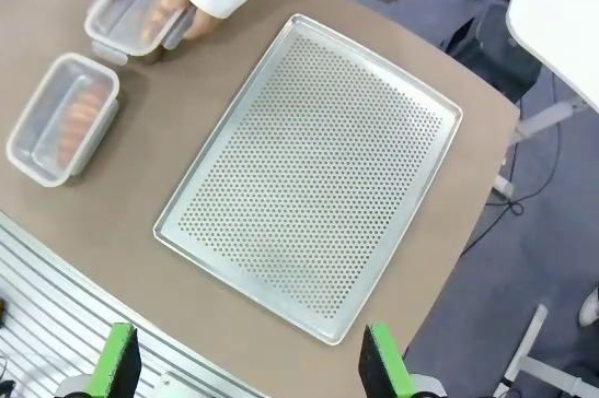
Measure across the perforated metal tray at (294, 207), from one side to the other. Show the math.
Real span ≈ 31.0 cm
Edge pixels: (221, 119), (405, 232)
Span in pixels = √((405 − 221)² + (232 − 119)²) = 216 px
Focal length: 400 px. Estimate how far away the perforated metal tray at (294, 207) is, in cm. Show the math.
Distance = focal length × real span ÷ span in pixels = 400 × 31.0 ÷ 216 = 57.4 cm
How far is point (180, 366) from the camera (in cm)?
68.3
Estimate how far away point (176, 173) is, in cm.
56.6
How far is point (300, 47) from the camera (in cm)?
56.6
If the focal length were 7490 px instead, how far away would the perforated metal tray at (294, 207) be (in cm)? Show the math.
Distance = focal length × real span ÷ span in pixels = 7490 × 31.0 ÷ 216 = 1075.0 cm
